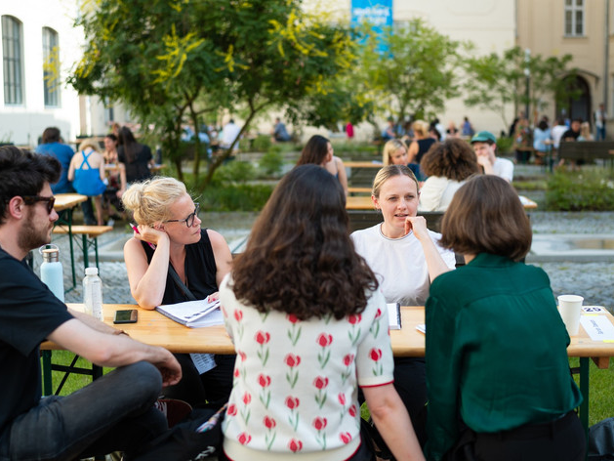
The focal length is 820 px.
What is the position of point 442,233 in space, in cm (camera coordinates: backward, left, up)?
(-272, -45, -1)

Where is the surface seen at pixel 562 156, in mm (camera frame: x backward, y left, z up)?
(-18153, -5711, 1646)

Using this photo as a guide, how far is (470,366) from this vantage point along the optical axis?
8.05 feet

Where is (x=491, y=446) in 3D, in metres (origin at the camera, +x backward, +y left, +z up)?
(-2.42, -0.55, -0.64)

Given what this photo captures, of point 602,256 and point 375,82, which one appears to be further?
point 375,82

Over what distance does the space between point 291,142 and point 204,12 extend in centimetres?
1851

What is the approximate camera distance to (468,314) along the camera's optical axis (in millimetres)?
2437

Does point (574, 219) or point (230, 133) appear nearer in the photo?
point (574, 219)

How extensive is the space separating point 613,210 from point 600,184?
72 cm

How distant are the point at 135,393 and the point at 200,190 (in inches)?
414

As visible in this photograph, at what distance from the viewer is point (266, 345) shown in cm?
231

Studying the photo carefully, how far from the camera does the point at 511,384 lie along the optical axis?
2407mm

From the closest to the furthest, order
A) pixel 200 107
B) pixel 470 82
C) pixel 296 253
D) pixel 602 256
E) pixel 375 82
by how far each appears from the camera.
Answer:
1. pixel 296 253
2. pixel 602 256
3. pixel 200 107
4. pixel 375 82
5. pixel 470 82

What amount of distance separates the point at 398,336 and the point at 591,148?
53.9 feet

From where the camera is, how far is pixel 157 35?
37.9 feet

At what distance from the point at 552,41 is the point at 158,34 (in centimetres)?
2670

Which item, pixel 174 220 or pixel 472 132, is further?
pixel 472 132

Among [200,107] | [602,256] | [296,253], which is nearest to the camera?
[296,253]

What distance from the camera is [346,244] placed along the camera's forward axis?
2322 mm

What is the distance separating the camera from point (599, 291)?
6.97m

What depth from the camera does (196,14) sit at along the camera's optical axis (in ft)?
37.5

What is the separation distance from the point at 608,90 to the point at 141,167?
1070 inches

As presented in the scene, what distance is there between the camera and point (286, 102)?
12.5 metres
